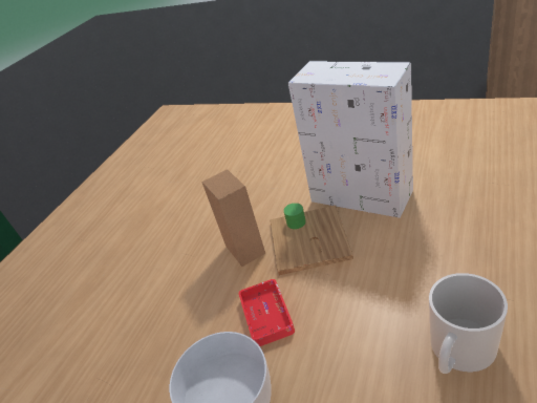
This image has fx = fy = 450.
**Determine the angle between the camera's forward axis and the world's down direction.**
about 53 deg

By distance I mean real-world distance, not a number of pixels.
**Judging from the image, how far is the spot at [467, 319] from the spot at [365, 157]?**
about 26.7 cm

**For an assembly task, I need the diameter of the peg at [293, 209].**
about 3.3 cm

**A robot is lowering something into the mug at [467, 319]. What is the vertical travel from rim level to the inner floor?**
about 7.9 cm

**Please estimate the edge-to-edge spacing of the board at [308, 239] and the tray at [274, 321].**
about 2.1 cm

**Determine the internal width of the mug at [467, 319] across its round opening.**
about 7.2 cm

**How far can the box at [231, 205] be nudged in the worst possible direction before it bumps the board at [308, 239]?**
about 1.6 cm

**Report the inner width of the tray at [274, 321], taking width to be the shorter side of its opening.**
about 5.2 cm

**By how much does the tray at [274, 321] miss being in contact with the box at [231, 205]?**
about 6.1 cm

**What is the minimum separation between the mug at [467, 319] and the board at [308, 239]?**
about 15.7 cm

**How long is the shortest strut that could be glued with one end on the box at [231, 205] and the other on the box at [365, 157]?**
about 12.8 cm

